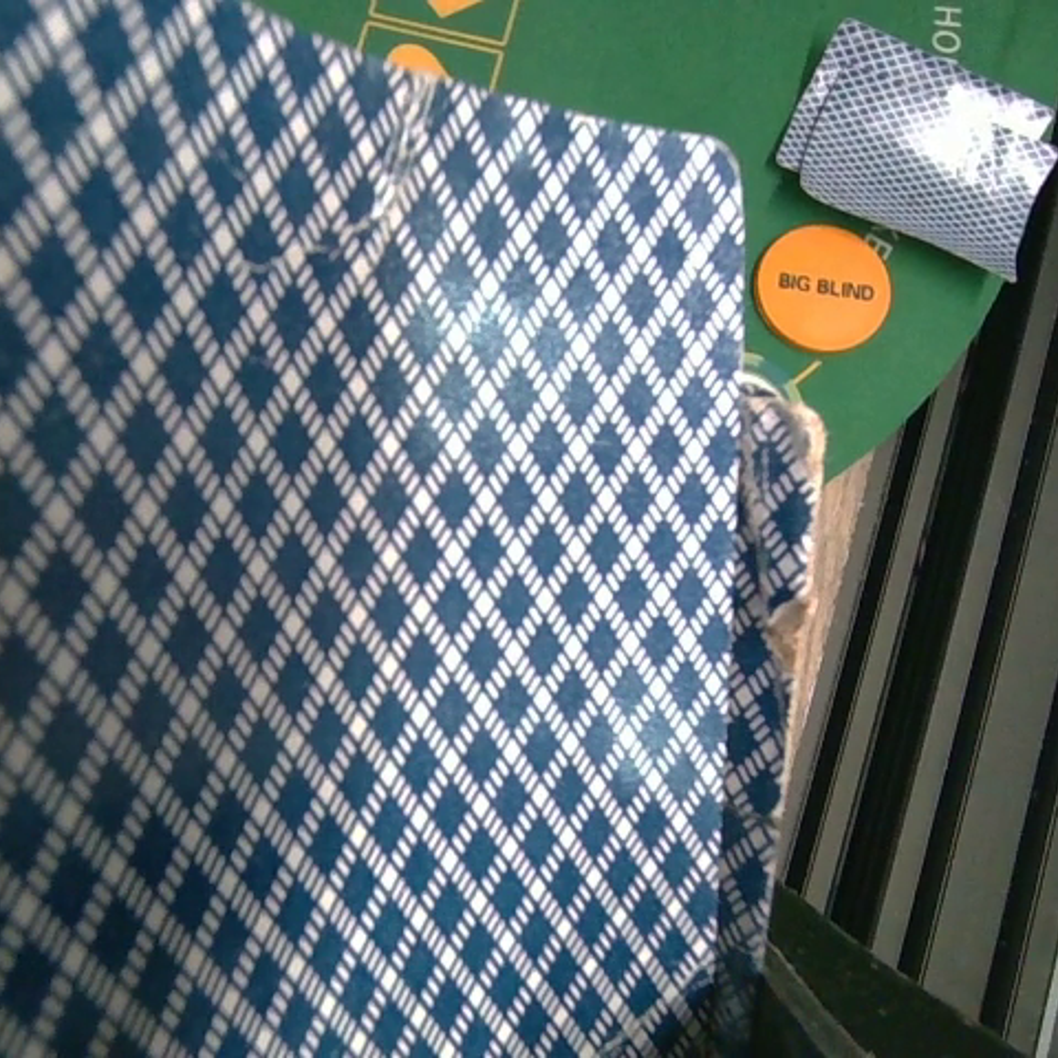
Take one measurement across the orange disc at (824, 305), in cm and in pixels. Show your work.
Real size ≈ 4.8 cm
Endpoints: (824, 225), (824, 351)
Apparent size = 351 - 225 = 126 px
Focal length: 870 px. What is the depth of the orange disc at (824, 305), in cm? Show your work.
Depth = focal length * real size / apparent size = 870 * 4.8 / 126 = 33.1 cm
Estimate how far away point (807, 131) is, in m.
0.317
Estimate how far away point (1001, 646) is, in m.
0.294
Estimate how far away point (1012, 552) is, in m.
0.303
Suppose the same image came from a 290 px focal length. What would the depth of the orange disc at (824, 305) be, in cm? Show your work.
Depth = focal length * real size / apparent size = 290 * 4.8 / 126 = 11.0 cm
